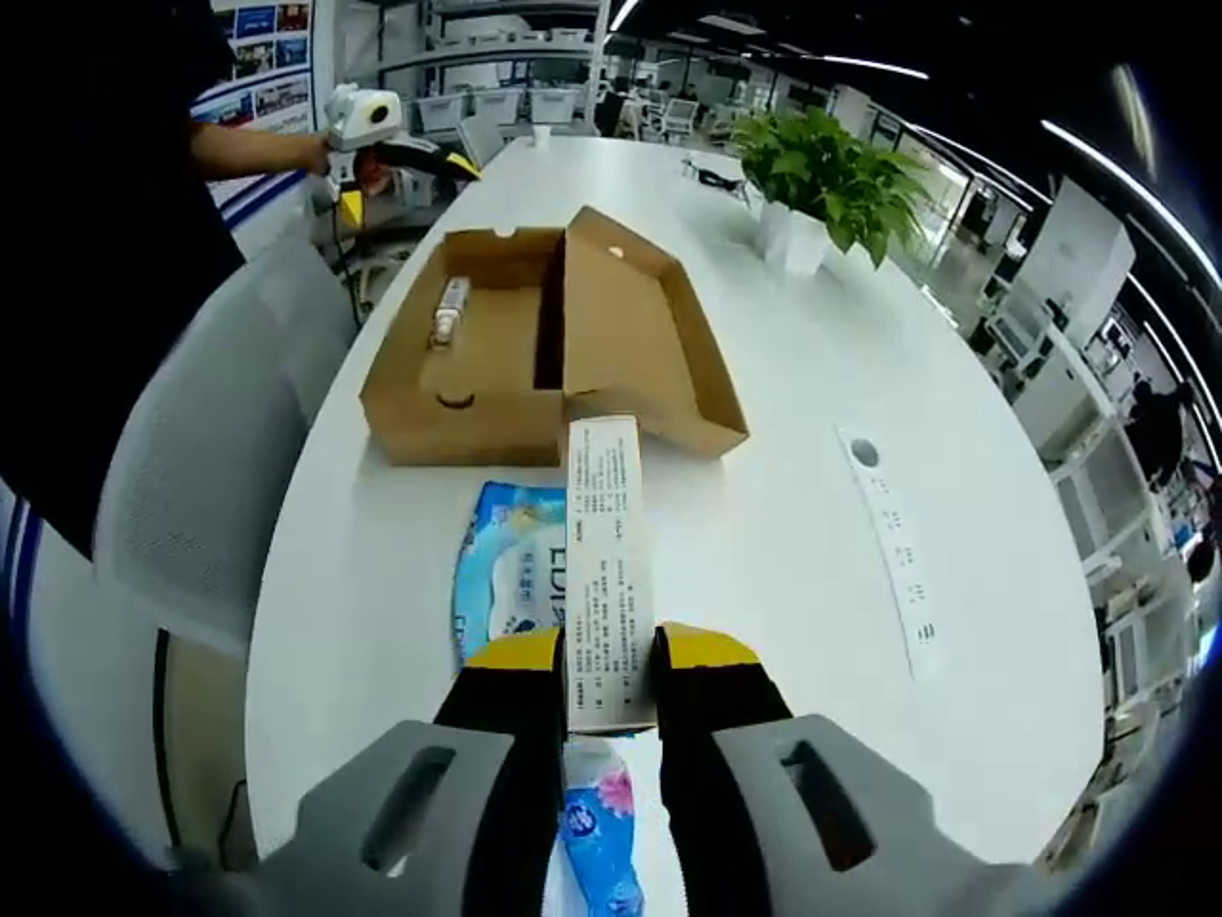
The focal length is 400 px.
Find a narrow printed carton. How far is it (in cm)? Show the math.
Location: (608, 564)
Endpoints: (567, 576), (649, 575)
Size in pixels = sqrt((649 - 567)^2 + (576 - 575)^2) = 82 px
Actual size ≈ 2.5 cm
Distance from the camera = focal length * actual size / size in pixels = 400 * 2.5 / 82 = 12.2 cm
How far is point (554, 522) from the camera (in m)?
0.271
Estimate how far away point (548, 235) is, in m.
0.440
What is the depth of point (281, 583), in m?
0.239
